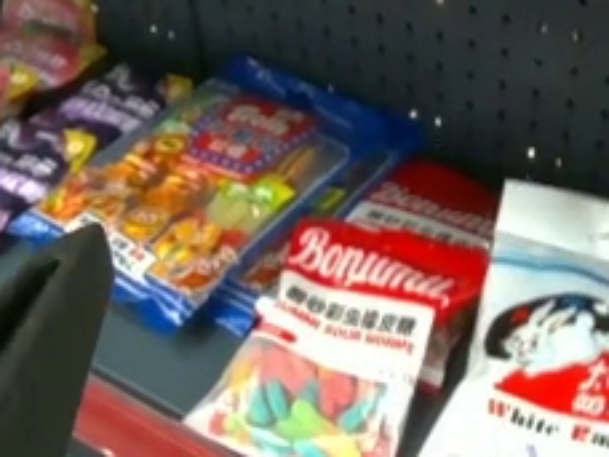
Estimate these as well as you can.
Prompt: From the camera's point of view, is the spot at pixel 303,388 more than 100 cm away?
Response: no

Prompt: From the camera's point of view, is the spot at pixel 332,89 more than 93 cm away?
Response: no

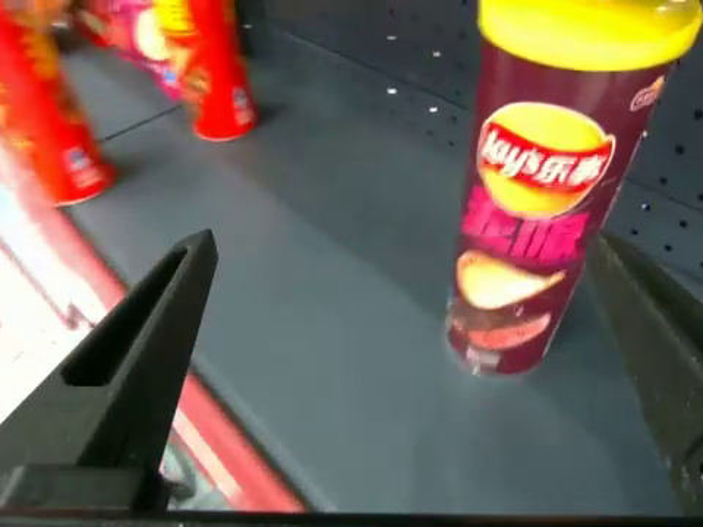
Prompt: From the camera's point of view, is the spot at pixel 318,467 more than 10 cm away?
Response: yes

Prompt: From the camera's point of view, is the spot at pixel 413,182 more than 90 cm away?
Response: no

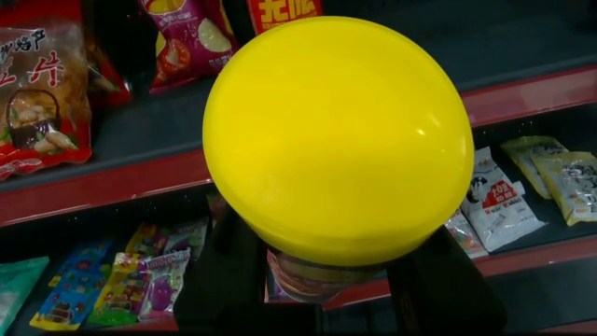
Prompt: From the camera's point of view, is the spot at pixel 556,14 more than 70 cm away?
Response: no

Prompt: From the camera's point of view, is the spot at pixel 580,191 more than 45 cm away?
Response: yes

